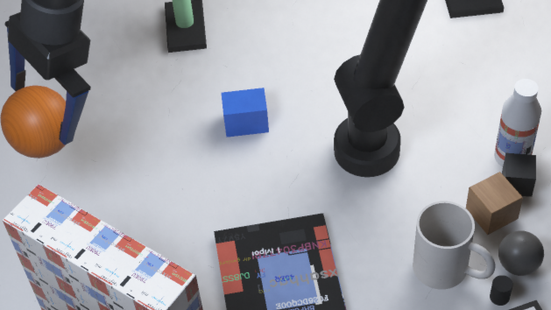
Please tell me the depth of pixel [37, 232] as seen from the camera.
Roughly 1.12 m
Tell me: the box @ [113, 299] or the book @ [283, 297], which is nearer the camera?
The box
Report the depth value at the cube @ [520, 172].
Roughly 1.44 m
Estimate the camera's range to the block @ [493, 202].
Roughly 1.40 m
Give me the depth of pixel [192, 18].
Roughly 1.66 m
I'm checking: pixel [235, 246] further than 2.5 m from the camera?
No
